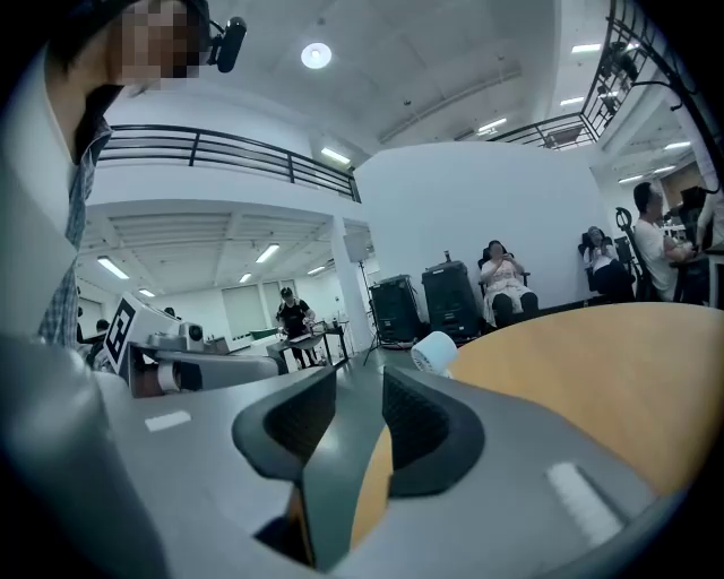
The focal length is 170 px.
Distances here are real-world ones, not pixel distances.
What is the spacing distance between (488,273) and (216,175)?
3.21 m

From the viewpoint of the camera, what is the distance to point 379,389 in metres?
1.42

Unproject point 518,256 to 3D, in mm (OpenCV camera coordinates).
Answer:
(1953, -366, 1650)

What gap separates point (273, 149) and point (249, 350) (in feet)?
18.55

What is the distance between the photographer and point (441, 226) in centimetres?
222.2

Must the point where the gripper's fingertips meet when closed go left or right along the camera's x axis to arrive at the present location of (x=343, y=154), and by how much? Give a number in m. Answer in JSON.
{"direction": "left", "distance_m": 0.472}

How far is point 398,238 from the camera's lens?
104.01 inches

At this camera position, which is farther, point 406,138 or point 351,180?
point 406,138

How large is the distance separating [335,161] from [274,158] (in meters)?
3.13

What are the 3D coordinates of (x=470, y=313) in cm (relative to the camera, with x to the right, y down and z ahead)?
(119.7, 30.6, 166.9)

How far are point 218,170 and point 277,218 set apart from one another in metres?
1.14

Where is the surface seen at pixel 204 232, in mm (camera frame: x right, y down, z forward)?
(-2346, -805, 1984)

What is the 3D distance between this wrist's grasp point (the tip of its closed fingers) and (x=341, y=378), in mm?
1969

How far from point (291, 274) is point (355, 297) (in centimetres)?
411.8

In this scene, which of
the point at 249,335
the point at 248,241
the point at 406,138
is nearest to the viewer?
the point at 248,241

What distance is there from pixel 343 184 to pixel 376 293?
2.22 metres

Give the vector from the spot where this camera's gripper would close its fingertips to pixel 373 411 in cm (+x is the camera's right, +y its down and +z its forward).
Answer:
(11.3, 92.2, 104.8)

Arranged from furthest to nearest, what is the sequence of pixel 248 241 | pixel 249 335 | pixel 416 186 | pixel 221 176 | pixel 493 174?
pixel 249 335, pixel 248 241, pixel 416 186, pixel 493 174, pixel 221 176

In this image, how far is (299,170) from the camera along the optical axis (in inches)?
90.45

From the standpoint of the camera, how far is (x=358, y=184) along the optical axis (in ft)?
9.96

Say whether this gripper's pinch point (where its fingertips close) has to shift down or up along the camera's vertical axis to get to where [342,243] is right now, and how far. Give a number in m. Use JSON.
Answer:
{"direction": "up", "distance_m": 0.692}

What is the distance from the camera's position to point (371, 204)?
2.89m

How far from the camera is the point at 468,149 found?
5.947 ft

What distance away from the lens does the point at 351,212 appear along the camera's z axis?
276.0 cm

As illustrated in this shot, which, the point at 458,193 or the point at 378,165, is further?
the point at 378,165

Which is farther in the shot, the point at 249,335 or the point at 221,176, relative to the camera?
the point at 249,335

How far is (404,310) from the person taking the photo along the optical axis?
2.06 meters
